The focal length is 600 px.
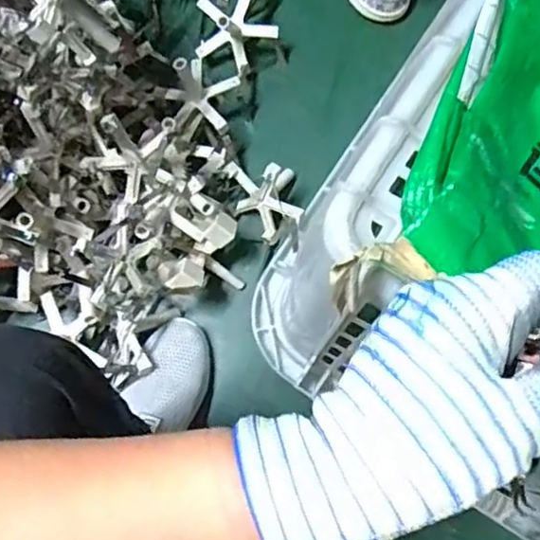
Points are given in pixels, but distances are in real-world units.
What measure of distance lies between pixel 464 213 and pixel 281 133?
0.52 meters

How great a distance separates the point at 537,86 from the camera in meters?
0.35

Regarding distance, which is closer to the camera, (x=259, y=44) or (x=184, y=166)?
(x=184, y=166)

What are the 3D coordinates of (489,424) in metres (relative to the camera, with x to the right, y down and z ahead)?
(0.072, 0.051, 0.201)

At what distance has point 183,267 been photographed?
2.157 feet

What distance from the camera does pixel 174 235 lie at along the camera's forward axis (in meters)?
0.72

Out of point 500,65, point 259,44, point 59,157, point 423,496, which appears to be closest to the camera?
point 423,496

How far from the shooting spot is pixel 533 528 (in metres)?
0.67

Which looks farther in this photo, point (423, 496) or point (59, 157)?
point (59, 157)

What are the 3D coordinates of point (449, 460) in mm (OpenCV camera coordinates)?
(59, 63, 201)

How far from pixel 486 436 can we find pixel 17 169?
0.52 meters

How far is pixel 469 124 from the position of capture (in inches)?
12.56

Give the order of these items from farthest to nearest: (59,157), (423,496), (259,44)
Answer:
1. (259,44)
2. (59,157)
3. (423,496)

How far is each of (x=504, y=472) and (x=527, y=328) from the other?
49mm

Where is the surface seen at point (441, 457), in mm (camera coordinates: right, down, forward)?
(56, 61, 201)

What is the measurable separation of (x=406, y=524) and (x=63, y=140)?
0.54m

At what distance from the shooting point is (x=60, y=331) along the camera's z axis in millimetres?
692

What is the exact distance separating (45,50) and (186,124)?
0.592 ft

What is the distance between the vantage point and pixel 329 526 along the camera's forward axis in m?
0.21

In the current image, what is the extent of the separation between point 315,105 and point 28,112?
14.24 inches

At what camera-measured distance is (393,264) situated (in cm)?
28.8

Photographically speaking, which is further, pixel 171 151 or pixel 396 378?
pixel 171 151

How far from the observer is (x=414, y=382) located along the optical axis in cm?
20.6
